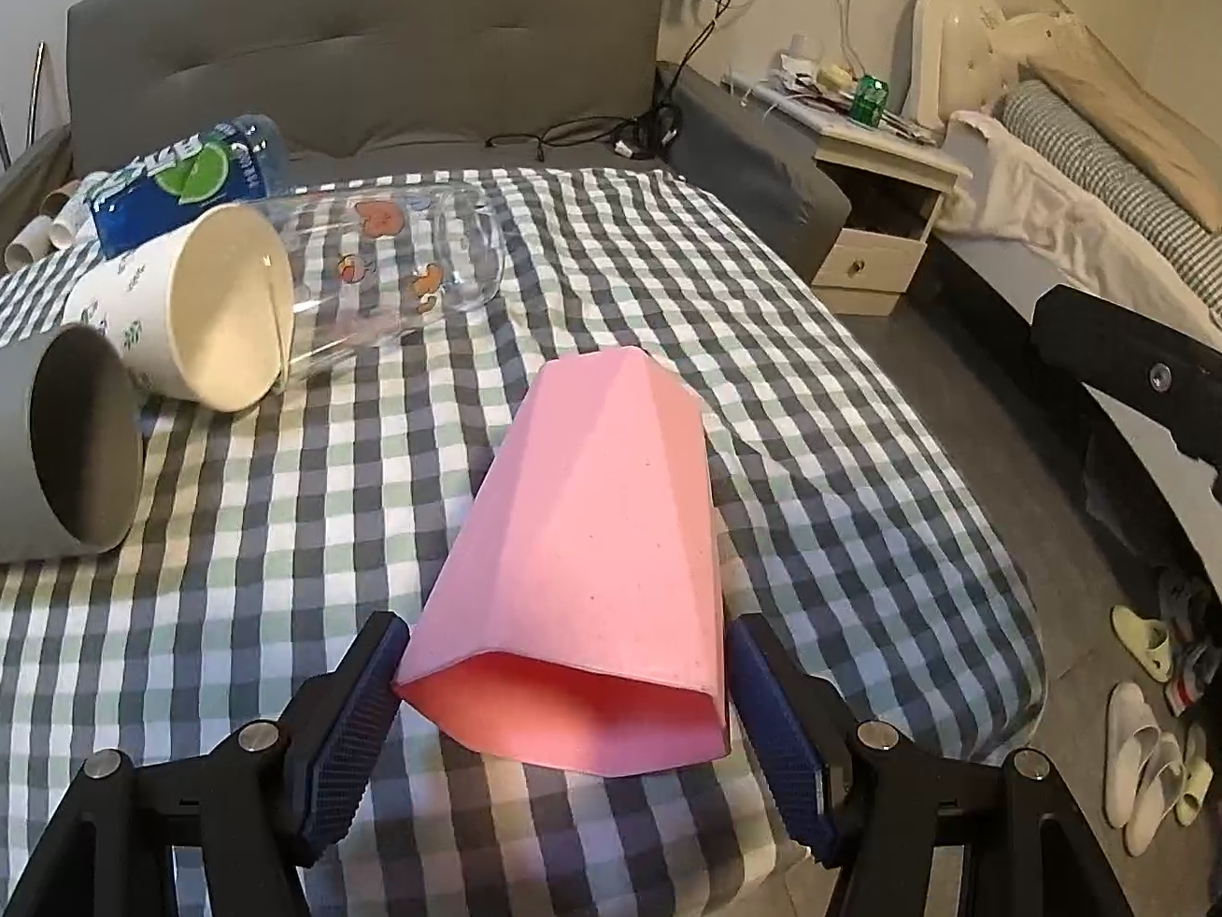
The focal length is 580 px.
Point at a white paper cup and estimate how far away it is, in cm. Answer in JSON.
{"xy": [188, 317], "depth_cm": 14.7}
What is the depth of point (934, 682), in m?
0.15
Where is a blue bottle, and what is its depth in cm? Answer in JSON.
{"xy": [188, 181], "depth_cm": 21.4}
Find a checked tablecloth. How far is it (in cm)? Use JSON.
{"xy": [309, 565], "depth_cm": 15.6}
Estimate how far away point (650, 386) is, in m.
0.14
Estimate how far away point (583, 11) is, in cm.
80.4
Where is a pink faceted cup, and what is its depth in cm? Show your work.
Location: (589, 546)
Edge pixels: (443, 569), (719, 559)
Apparent size = sqrt((719 - 443)**2 + (569 - 559)**2) = 276 px
Real size ~ 5.3 cm
Depth = focal length * real size / apparent size = 580 * 5.3 / 276 = 11.1 cm
